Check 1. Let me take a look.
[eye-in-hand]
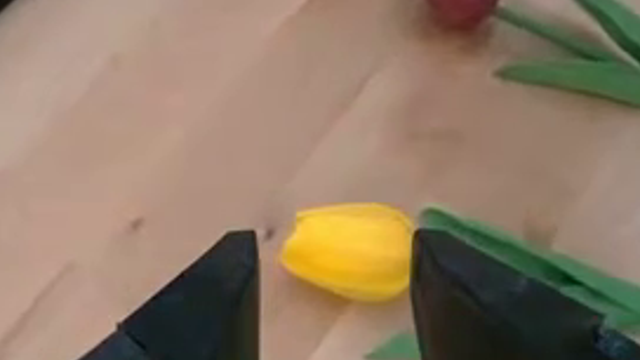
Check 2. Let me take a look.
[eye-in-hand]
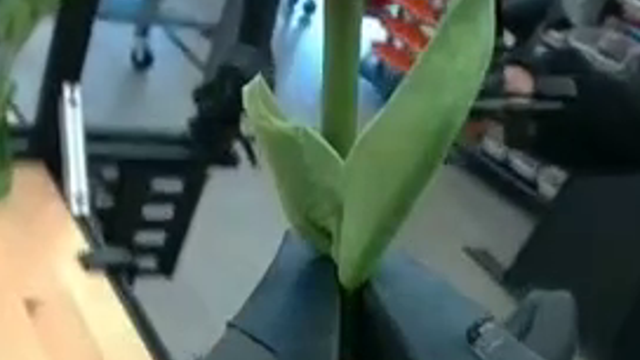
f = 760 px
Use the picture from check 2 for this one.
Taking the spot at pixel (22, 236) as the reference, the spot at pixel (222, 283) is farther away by 172 cm.
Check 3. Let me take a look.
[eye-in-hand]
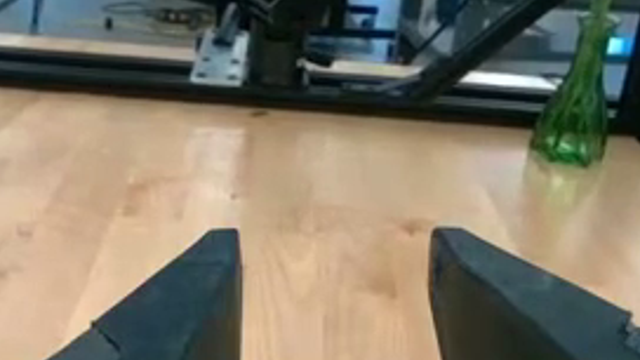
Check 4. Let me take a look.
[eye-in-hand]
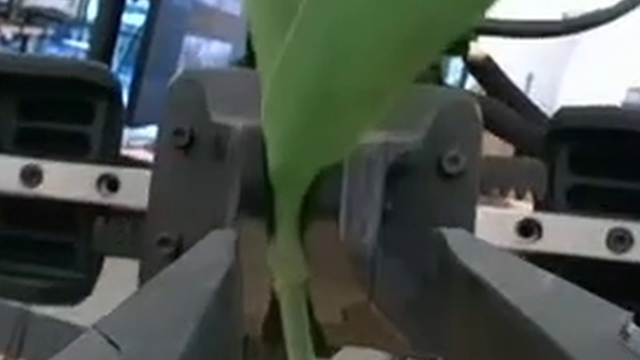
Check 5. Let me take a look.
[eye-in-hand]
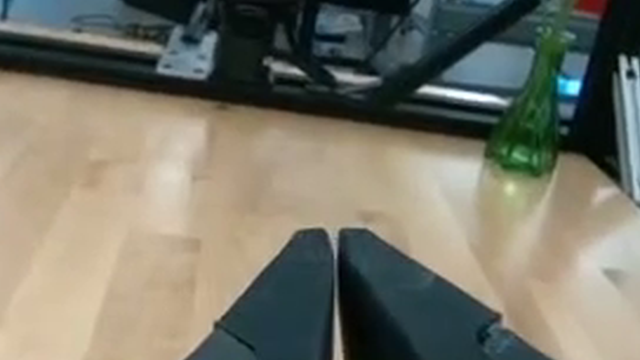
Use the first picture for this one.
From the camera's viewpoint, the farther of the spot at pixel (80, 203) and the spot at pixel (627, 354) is the spot at pixel (80, 203).
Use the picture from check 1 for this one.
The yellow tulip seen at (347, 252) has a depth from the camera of 26 cm.
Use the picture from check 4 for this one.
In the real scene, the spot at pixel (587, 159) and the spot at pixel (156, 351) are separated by 14 cm, point to point.
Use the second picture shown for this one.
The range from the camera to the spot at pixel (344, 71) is 11 cm.
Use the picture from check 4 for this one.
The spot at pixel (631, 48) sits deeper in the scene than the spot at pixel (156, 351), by 447 cm.
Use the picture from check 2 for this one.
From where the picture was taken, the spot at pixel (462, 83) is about 10 cm away.
